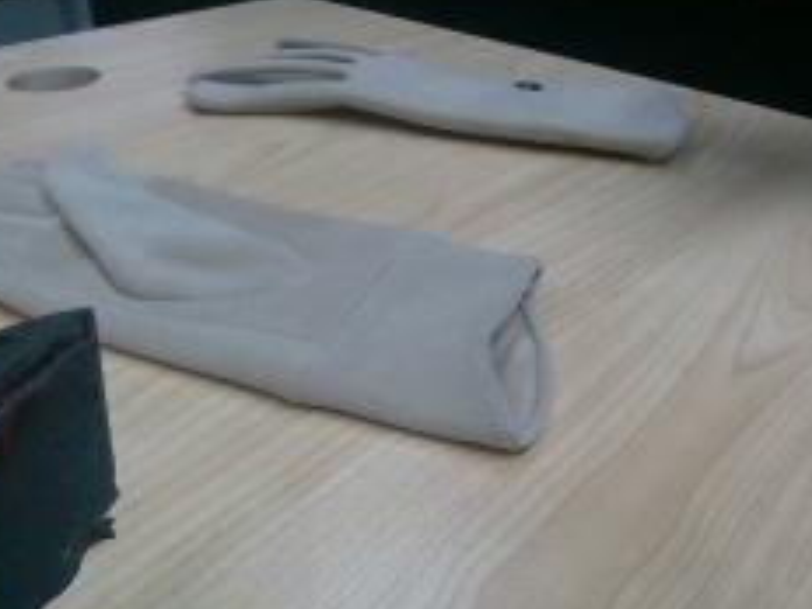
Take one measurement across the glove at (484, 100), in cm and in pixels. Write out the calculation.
Real size ≈ 24.5 cm
Edges: (203, 70), (686, 122)
Size in pixels = √((686 − 203)² + (122 − 70)²) = 486 px
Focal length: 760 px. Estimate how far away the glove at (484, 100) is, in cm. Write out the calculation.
Depth = focal length × real size / size in pixels = 760 × 24.5 / 486 = 38.3 cm
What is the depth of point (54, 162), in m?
0.30
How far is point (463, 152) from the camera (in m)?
0.35
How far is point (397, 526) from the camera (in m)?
0.17
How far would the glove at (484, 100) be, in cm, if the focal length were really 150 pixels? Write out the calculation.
Depth = focal length × real size / size in pixels = 150 × 24.5 / 486 = 7.6 cm
